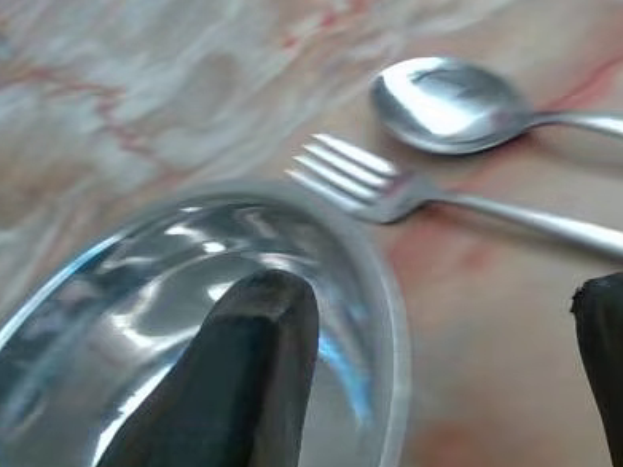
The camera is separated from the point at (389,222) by 21 cm.
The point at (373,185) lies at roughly 22 cm from the camera.
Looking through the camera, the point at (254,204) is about 17 cm away.
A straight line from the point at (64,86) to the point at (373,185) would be 32 cm long.
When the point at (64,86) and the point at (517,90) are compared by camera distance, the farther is the point at (64,86).
